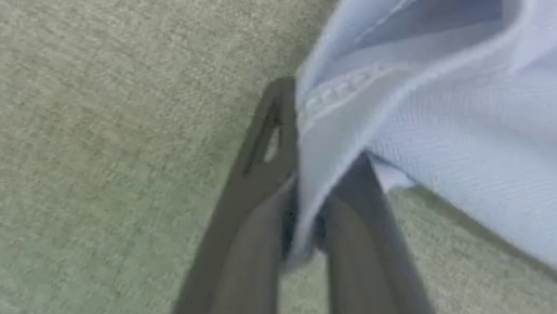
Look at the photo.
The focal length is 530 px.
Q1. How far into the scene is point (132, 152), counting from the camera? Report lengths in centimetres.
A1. approximately 11.2 cm

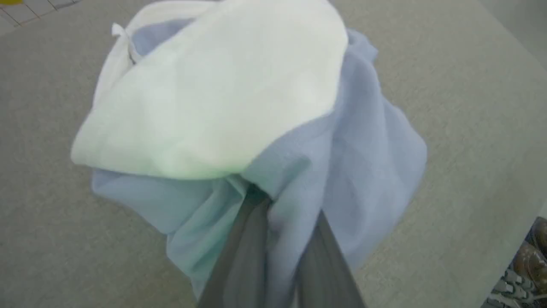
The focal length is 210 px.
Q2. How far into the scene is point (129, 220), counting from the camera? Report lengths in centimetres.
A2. approximately 13.6 cm

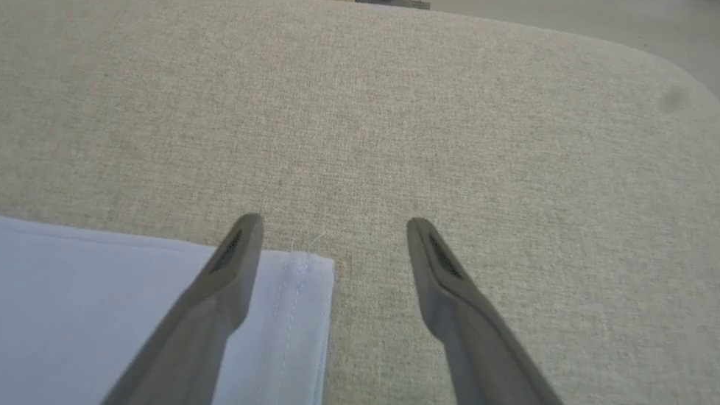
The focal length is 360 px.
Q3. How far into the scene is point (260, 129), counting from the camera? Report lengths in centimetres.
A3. approximately 16.9 cm

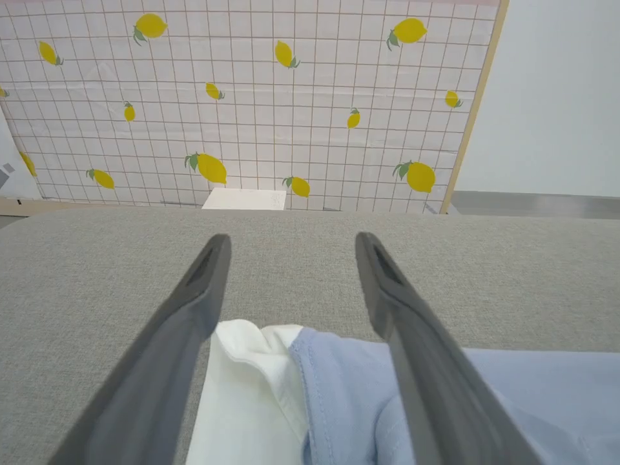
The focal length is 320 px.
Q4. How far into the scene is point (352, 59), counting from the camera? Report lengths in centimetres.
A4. approximately 73.2 cm

